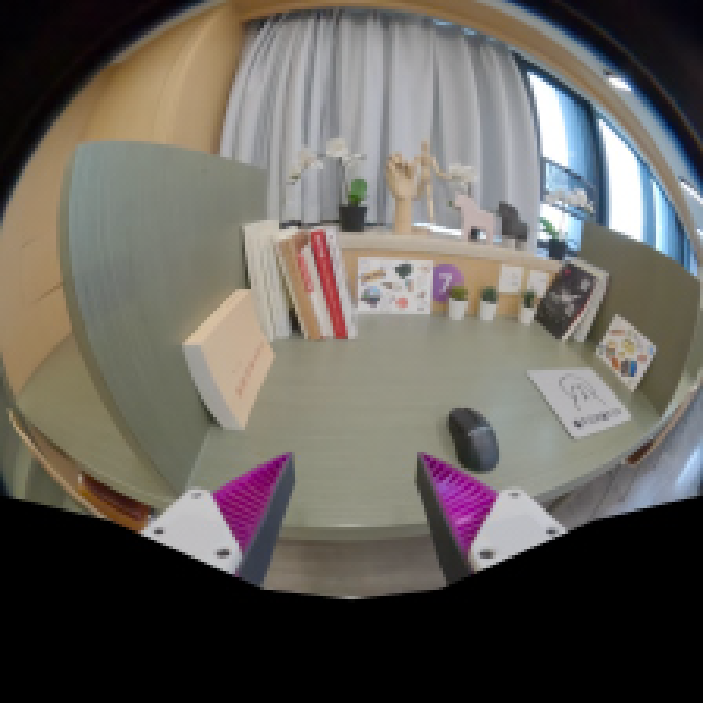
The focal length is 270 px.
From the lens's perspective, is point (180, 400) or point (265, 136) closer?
point (180, 400)

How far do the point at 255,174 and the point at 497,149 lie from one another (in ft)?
3.339

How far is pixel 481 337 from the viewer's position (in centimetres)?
63.3

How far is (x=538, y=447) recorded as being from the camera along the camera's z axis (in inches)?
12.88

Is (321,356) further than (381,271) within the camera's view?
No

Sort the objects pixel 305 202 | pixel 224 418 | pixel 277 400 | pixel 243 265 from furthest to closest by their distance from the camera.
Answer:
pixel 305 202, pixel 243 265, pixel 277 400, pixel 224 418

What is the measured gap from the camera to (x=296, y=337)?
61.3 centimetres

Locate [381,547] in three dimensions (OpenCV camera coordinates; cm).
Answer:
(10.6, 71.5, 80.3)

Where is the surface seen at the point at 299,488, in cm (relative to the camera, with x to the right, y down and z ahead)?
(-6.2, 16.2, 29.2)

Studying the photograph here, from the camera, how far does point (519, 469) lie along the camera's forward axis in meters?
0.298

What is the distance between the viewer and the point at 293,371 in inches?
19.59

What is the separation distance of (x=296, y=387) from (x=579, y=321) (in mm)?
797

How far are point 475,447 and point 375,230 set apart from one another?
0.654 meters

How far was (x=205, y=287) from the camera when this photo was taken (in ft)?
1.151

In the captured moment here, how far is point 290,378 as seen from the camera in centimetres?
48.2

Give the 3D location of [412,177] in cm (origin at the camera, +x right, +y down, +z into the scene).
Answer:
(16.7, -47.8, 63.5)

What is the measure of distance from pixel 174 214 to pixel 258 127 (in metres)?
0.823

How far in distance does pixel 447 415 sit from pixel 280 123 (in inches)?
40.34

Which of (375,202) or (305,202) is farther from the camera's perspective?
(375,202)

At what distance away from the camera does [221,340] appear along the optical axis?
0.353 meters

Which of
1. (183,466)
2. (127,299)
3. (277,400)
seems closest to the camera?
(127,299)

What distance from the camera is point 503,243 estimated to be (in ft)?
2.476

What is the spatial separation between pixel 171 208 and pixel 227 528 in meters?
0.321
